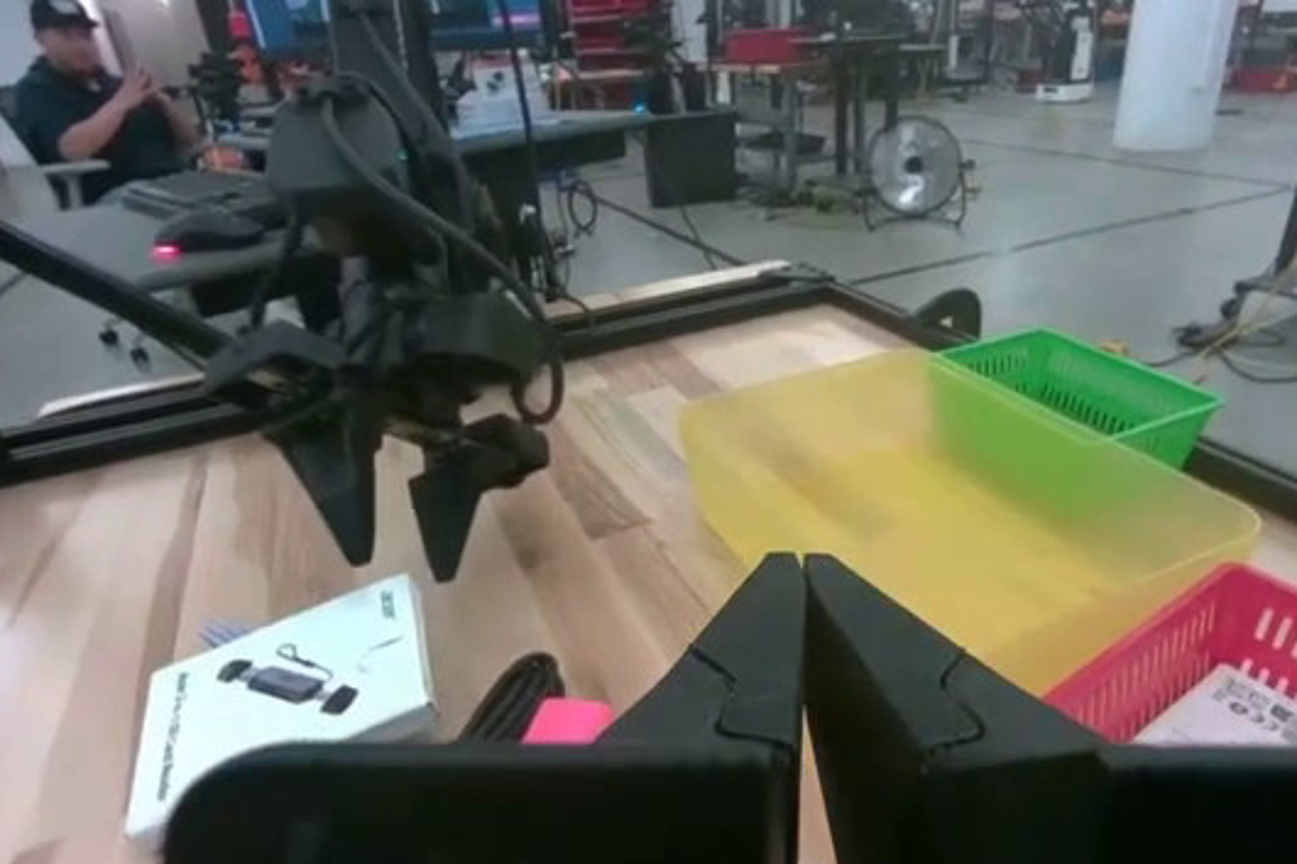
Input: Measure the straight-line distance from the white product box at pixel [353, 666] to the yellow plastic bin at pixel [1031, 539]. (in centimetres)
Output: 35.8
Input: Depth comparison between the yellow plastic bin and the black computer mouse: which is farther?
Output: black computer mouse
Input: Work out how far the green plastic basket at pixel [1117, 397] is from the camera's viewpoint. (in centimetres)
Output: 53.5
